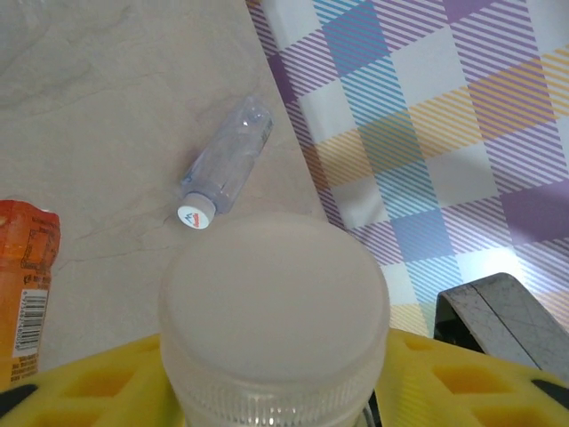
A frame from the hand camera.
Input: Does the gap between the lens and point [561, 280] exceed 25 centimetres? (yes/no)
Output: yes
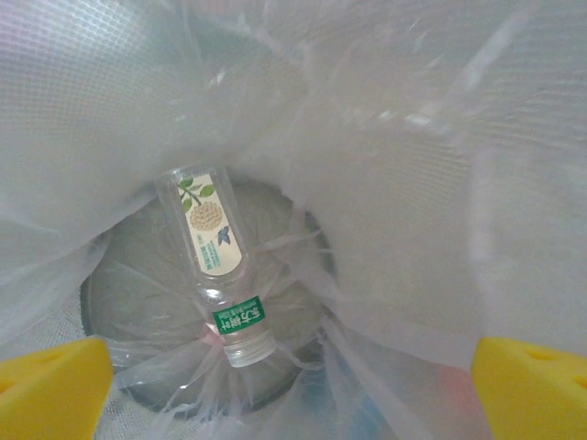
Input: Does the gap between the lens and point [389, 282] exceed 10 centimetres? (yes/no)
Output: yes
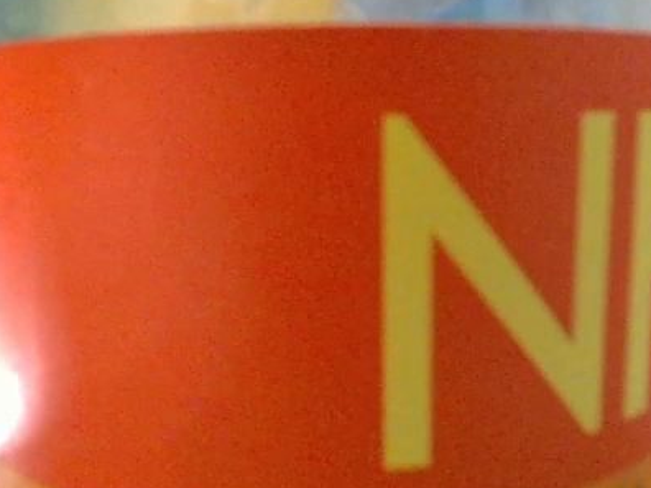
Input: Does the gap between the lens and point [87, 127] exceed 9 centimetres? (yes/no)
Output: no
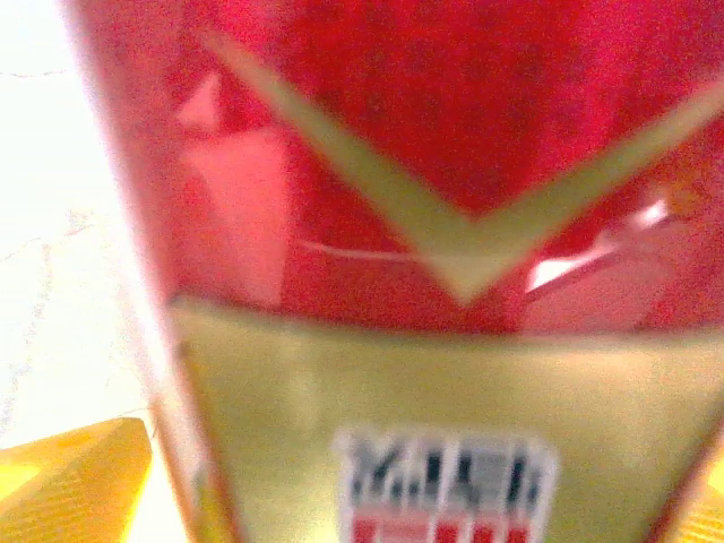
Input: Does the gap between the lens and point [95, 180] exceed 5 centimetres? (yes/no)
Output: yes
